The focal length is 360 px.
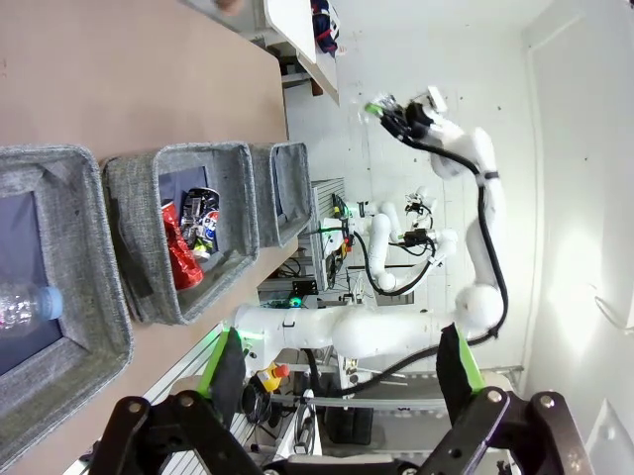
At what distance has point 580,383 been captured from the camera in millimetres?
2162

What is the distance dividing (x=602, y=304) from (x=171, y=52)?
8.921 ft

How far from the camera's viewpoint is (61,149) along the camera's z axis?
24.3cm

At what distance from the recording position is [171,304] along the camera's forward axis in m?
0.394

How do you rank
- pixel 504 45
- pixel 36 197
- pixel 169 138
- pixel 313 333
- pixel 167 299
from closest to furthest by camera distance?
pixel 36 197 < pixel 167 299 < pixel 169 138 < pixel 313 333 < pixel 504 45

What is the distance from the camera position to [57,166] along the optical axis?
0.276m

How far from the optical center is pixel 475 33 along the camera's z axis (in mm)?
2927

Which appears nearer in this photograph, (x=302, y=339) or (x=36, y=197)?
(x=36, y=197)

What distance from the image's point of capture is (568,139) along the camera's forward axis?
2371mm

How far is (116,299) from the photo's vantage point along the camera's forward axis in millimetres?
313

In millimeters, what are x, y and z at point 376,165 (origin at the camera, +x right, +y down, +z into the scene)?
(548, -778, 3504)

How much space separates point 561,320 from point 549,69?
223.1cm

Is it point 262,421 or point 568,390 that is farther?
point 568,390

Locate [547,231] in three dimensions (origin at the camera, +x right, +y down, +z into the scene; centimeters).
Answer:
(218.2, -12.3, 301.3)

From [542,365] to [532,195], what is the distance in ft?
5.700

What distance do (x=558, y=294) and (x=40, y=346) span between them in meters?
3.507

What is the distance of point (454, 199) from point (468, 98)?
1025mm

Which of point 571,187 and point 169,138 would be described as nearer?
point 169,138

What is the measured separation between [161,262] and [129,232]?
0.054 meters

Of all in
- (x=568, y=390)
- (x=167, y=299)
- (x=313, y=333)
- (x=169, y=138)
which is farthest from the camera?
(x=568, y=390)

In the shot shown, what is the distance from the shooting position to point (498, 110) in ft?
10.087

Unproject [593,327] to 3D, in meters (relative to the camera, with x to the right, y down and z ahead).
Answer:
(1.985, 0.609, 2.043)

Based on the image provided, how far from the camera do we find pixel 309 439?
1.178m
